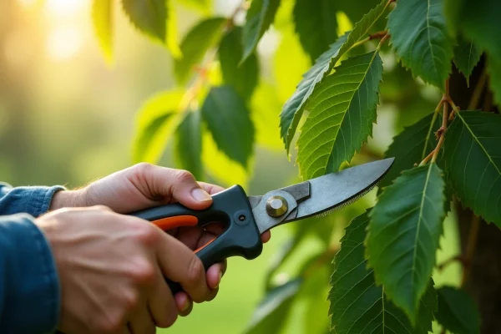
Q1. What is the distance between the leaf stem located at (x=443, y=123) and the pruning shears located at (x=266, y=210), measured point to point in meters?
A1. 0.173 m

Q2. So how far away from us is the pruning shears located at (x=266, y=210) in this picture in meters?
A2. 0.768 m

Q3. In this image, is the black rubber handle located at (x=224, y=214) over 1 m away from the camera?
A3. no

Q4. Which is nearest the camera out of the metal blade located at (x=321, y=193) and the point at (x=500, y=216)?
A4. the point at (x=500, y=216)

Q5. From the metal blade located at (x=321, y=193), how far is the black rubber handle located at (x=224, y=214) in meters?
A5. 0.080 m

Q6. Let me know whether the leaf stem located at (x=443, y=123) is farther from the camera than 1.1 m.
A6. no

